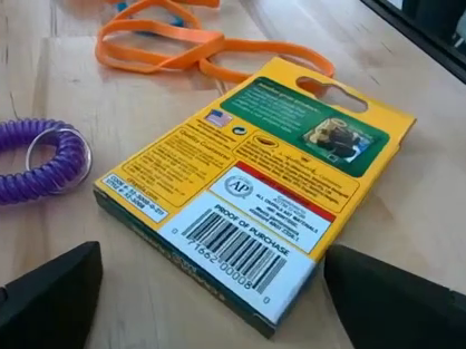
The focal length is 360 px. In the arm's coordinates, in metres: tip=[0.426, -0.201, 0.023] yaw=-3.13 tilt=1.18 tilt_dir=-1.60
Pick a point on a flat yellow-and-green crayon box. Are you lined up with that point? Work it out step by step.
Flat yellow-and-green crayon box: at (258, 212)
Where the gripper would land if lowered straight down: (215, 266)
Gap right in the picture ≈ 0.014 m
Gap up in the picture ≈ 0.016 m
Picture right, in the arm's axes = (cos(yaw), sin(yaw)) = (cos(-3.13), sin(-3.13)) = (-1.000, -0.012)
Picture up, in the arm's axes = (-sin(yaw), cos(yaw)) = (0.012, -1.000)
Move = gap right * picture right + gap up * picture up = 0.014 * (-1.000, -0.012) + 0.016 * (0.012, -1.000) = (-0.014, -0.016) m
New position = tip + move = (0.426, -0.201) + (-0.014, -0.016) = (0.412, -0.217) m
Length of the move = sqrt((-0.014)^2 + (-0.016)^2) = 0.021 m
Lined up (within 0.02 m)? 0.021 >= 0.02, so no
